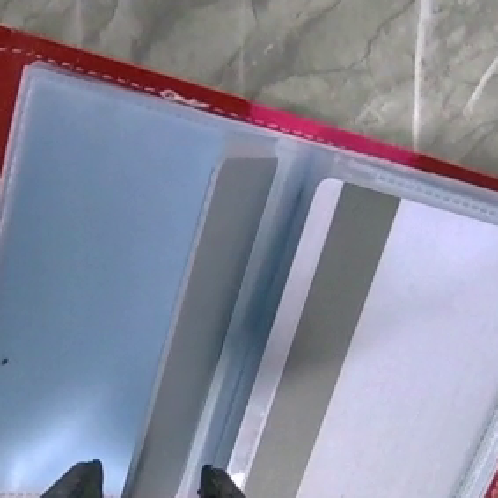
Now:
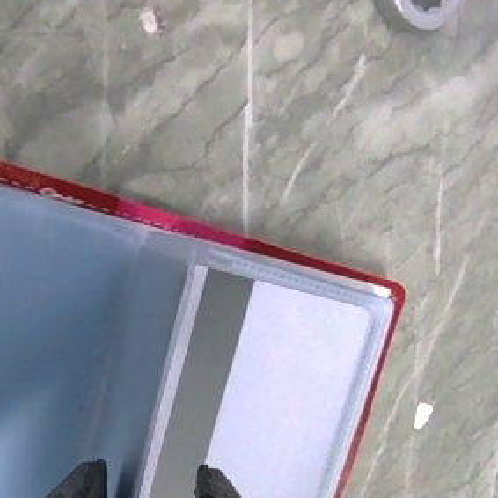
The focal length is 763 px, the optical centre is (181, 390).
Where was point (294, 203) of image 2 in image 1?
[483, 113]
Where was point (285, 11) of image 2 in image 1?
out of view
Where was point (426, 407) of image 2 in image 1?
out of view
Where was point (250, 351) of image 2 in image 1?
[389, 280]
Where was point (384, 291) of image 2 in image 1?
out of view
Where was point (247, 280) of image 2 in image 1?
[392, 199]
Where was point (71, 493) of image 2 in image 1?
on the gripper
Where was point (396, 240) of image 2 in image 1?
out of view
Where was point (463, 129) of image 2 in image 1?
out of view
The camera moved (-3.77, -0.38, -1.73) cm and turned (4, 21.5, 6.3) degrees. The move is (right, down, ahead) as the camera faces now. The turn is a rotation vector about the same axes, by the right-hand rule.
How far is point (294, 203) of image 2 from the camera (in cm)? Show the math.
Match in image 1: (483, 113)
Lens distortion: small
With the camera's turn undone = (483, 113) rotated by (-4, -21.5, -6.3) degrees = (154, 174)
Disparity in x = 154 − 294 = -140 px
Pixels from centre = 154 − 181 = -27 px
Depth = (focal length × move right − pixels from centre × move ahead) ÷ disparity = (763 × (-3.77) − (-27) × (-1.73)) ÷ (-140) = (-2876.51 − 46.71) ÷ (-140) = -2923.22 ÷ (-140) = 20.9 cm
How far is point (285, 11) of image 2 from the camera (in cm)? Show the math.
Match in image 1: out of view, so can't triangulate
Depth by eye ≈ 19.2 cm
